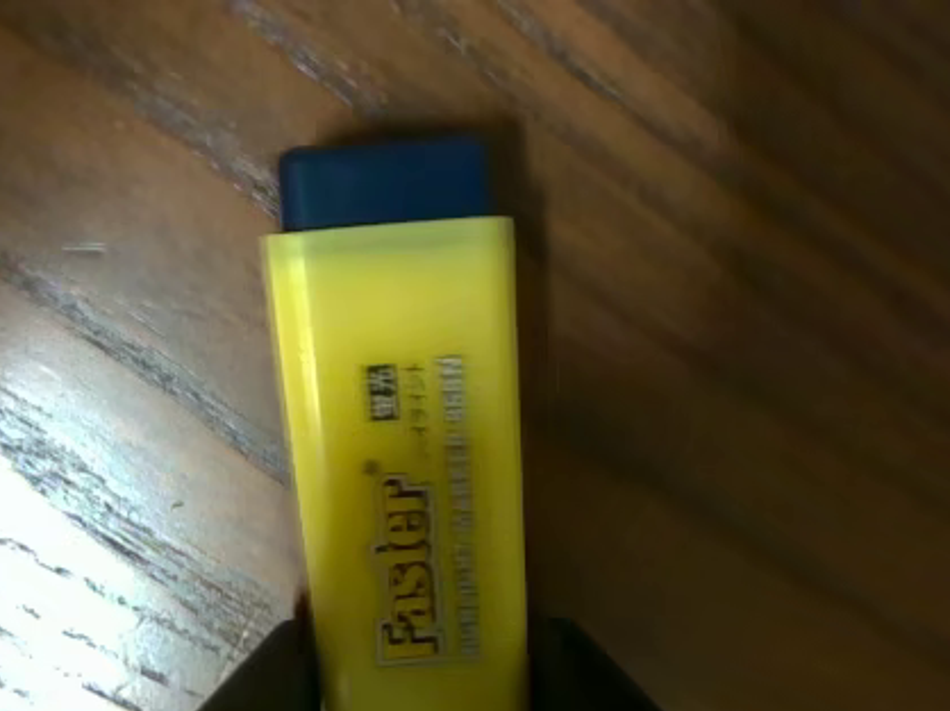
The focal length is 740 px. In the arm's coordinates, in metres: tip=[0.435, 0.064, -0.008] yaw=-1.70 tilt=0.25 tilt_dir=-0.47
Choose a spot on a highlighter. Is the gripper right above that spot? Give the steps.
Highlighter: at (387, 260)
Spot straight below the gripper: (416, 676)
Offset right in the image ≈ -0.004 m
Offset up in the image ≈ 0.052 m
Image right, in the arm's axes = (cos(yaw), sin(yaw)) = (cos(-1.70), sin(-1.70)) = (-0.129, -0.992)
Image up, in the arm's axes = (-sin(yaw), cos(yaw)) = (0.992, -0.129)
Move = offset right * image right + offset up * image up = -0.004 * (-0.129, -0.992) + 0.052 * (0.992, -0.129) = (0.052, -0.003) m
Goal = tip + move = (0.435, 0.064) + (0.052, -0.003) = (0.487, 0.061) m
Length of the move = sqrt(0.052^2 + (-0.003)^2) = 0.052 m
Lined up (within 0.02 m)? 0.052 >= 0.02, so no
